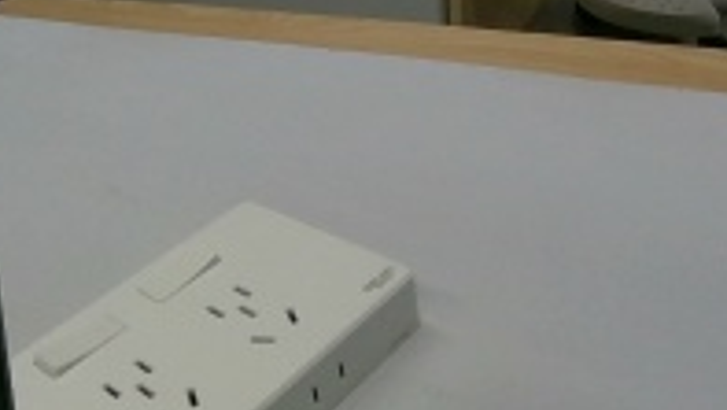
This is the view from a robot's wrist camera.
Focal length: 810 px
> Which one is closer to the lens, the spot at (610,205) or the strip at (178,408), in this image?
the strip at (178,408)
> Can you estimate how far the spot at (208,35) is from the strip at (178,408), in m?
around 0.412 metres
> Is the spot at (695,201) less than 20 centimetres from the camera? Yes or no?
no
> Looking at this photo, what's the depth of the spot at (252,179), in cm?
around 38.2 centimetres
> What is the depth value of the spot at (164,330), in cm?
around 26.0 centimetres
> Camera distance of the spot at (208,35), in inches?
around 23.4 inches
